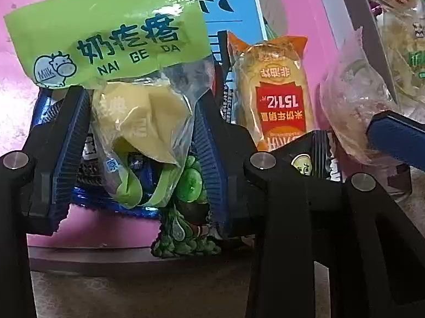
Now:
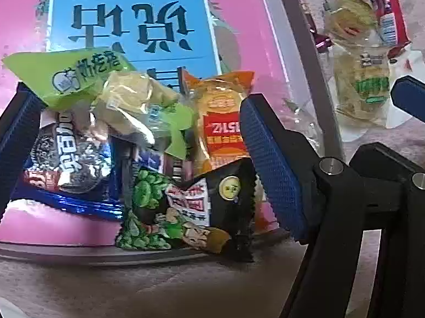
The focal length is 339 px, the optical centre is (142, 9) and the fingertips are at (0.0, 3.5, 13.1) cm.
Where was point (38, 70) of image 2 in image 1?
[53, 32]
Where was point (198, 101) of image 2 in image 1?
[249, 69]
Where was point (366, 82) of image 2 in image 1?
[418, 54]
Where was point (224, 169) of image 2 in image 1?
[284, 150]
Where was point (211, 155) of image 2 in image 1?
[266, 135]
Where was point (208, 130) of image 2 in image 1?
[262, 104]
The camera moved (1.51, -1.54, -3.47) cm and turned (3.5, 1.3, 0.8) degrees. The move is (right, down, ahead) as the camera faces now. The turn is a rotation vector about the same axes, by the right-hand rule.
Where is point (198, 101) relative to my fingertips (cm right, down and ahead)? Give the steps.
Match in image 1: (249, 69)
Lens distortion: small
Without the rotation = (249, 69) rotated by (-3.5, -1.3, -0.8) degrees = (243, 89)
Disparity in x = 243 − 198 = 45 px
Pixels from centre = 243 − 142 = 101 px
Depth = (focal length × move right − pixels from centre × move ahead) / disparity = (339 × 1.51 − 101 × (-3.47)) / 45 = (511.89 − (-350.47)) / 45 = 862.36 / 45 = 19.2 cm
Right of the camera ≈ 3.3 cm
Down from the camera ≈ 5.4 cm
Offset = (right, down, depth) − fingertips = (3.3, 5.4, 19.2) − (0.0, 3.5, 13.1) = (3.3, 1.9, 6.1) cm
If I closed now, would that point be between the fingertips? no
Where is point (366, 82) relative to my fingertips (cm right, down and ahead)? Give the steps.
Match in image 1: (418, 54)
Lens distortion: too large to triangulate
Estimated depth ≈ 19.9 cm
Right of the camera ≈ 15.9 cm
Down from the camera ≈ 5.1 cm
Offset = (right, down, depth) − fingertips = (15.9, 5.1, 19.9) − (0.0, 3.5, 13.1) = (15.9, 1.6, 6.8) cm
If I closed now, would that point be between the fingertips? no
